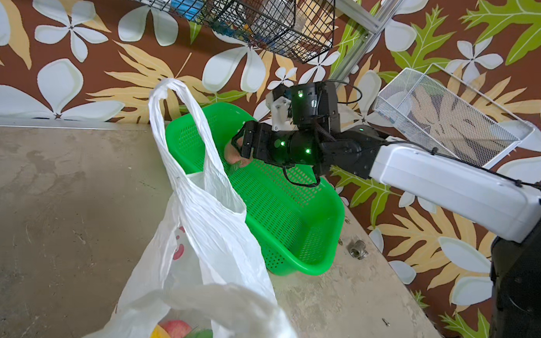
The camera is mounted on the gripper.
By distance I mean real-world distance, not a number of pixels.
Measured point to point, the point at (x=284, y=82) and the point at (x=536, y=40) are 21.6 inches apart.
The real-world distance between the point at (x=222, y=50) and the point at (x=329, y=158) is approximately 14.2 inches.
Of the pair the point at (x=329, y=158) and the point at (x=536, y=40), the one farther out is the point at (x=536, y=40).
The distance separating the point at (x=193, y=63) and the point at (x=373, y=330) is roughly 25.7 inches.
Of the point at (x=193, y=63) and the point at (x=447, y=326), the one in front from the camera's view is the point at (x=193, y=63).
